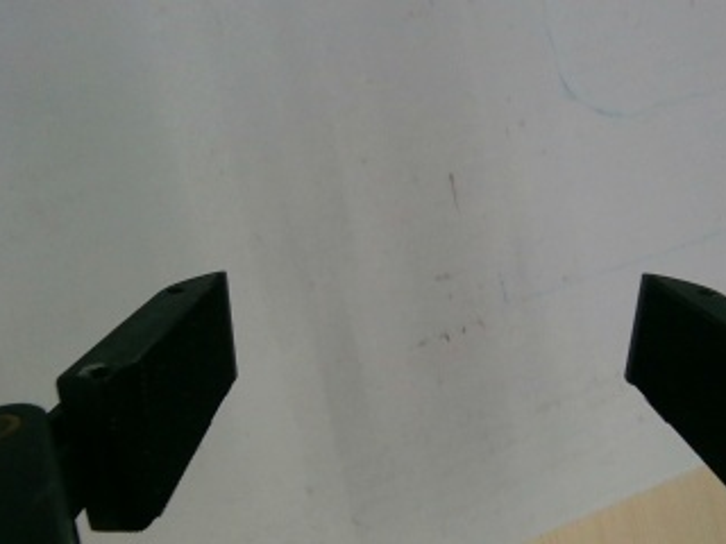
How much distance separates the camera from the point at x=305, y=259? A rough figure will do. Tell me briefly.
Close to 214 millimetres.
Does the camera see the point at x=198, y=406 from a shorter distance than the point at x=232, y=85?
Yes.
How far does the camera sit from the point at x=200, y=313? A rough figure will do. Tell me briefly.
Looks like 88 millimetres.
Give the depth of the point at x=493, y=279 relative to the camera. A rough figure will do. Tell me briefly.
It's about 231 millimetres away.
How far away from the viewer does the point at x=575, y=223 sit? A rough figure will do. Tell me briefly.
The point at x=575, y=223 sits about 235 millimetres away.
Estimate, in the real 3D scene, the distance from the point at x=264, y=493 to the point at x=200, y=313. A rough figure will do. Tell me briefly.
Best guess: 162 millimetres.
